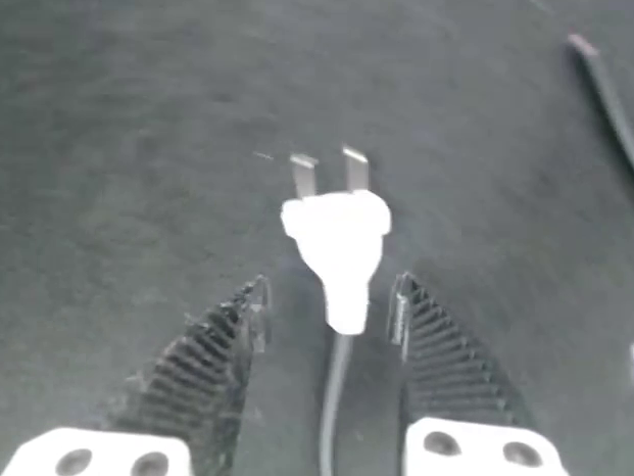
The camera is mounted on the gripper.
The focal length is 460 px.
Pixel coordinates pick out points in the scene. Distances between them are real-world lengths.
Measured point to point, the spot at pixel 62,132 and the spot at pixel 146,158 are 2.1 centimeters apart.
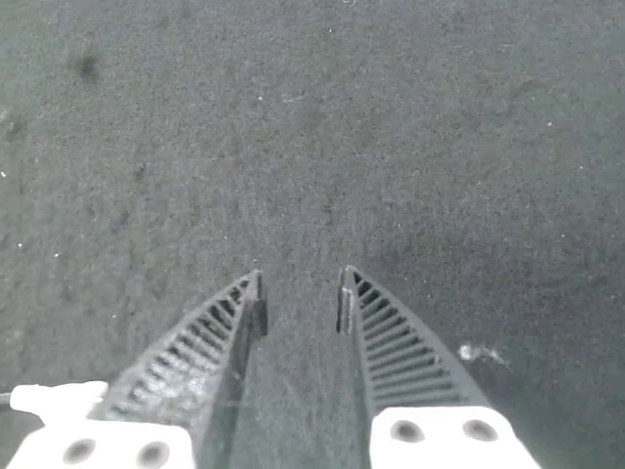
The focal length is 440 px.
Measured point to point, the spot at pixel 107,80 and the spot at pixel 253,447 are 19.3 centimeters apart.
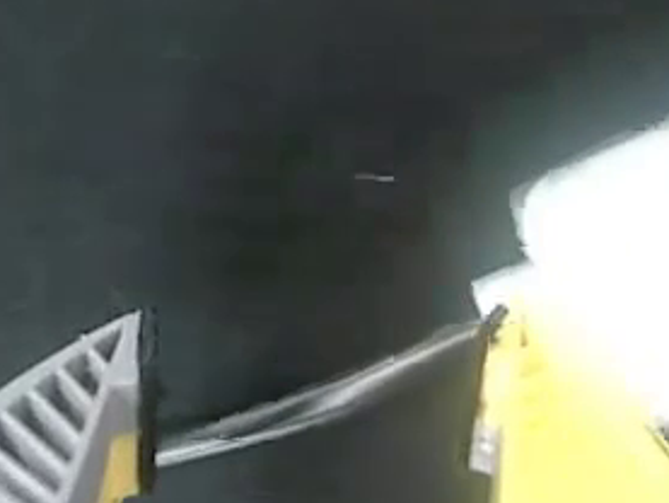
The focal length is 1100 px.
Measured point to point, the spot at pixel 464,228 and the spot at pixel 30,499 are 6.4 centimeters apart.
